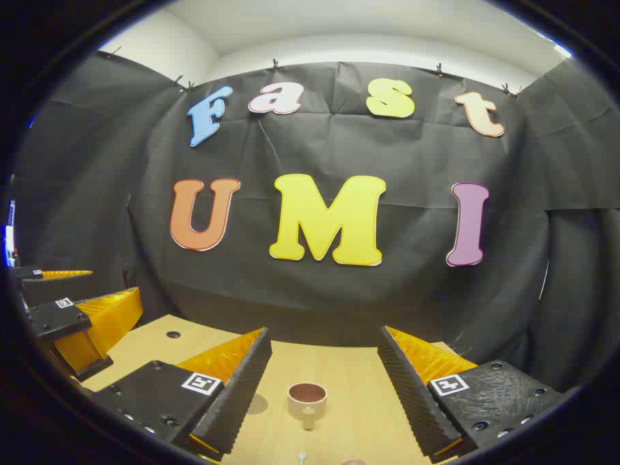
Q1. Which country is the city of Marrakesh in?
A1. Marrakesh is in Morocco.

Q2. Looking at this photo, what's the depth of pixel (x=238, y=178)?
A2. 29.3 inches from the camera.

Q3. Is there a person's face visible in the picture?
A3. No, there is no face in view.

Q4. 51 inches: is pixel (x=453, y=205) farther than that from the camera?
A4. nope

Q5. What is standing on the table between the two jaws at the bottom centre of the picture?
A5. It is a small light-coloured cup with a brown inside.

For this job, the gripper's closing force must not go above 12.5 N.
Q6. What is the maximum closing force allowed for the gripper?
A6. The gripper's closing force is limited to 12.5 N.

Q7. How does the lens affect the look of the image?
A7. Wide fisheye view with dark, rounded corners.

